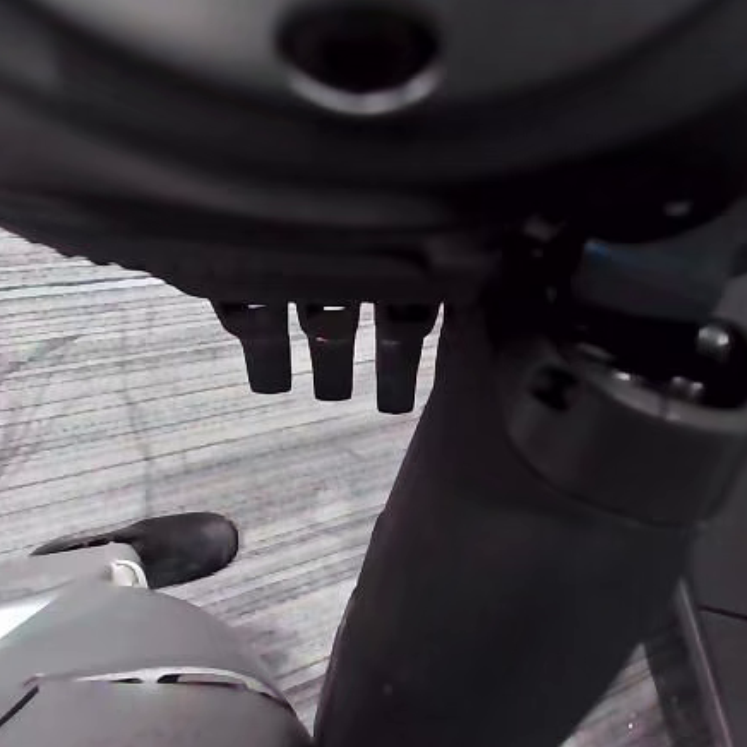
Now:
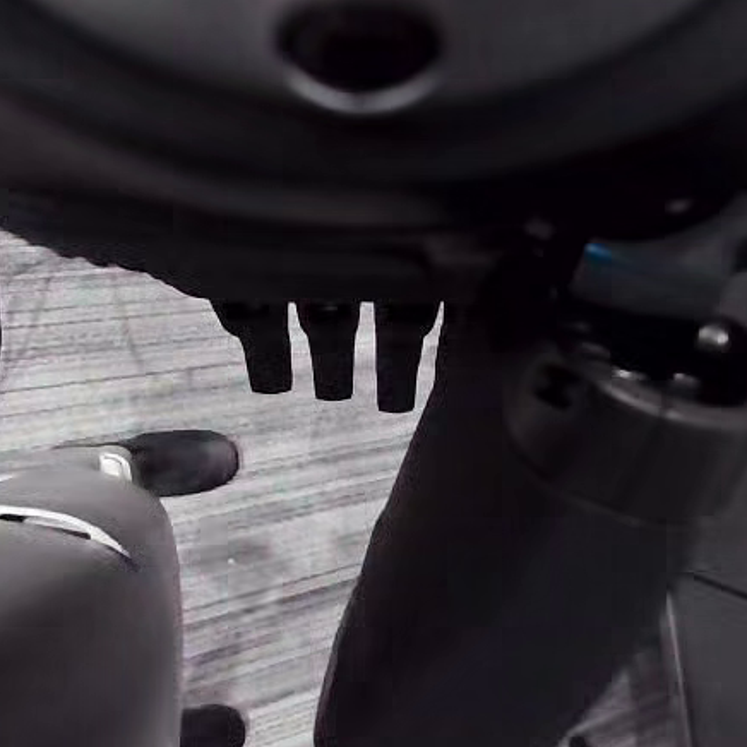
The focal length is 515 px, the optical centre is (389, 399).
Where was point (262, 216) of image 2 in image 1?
on the gripper
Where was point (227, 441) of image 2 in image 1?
moved
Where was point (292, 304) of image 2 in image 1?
on the gripper
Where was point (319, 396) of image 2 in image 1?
on the gripper
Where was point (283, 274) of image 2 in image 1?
on the gripper
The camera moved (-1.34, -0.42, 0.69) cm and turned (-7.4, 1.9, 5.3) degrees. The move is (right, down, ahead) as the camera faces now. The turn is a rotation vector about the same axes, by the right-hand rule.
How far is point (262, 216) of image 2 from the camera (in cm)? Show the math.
Match in image 1: it moves with the camera, so can't triangulate
Depth ~ 5.5 cm
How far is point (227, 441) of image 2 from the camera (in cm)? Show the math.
Match in image 1: it moved, so can't triangulate
Depth ~ 6.2 cm
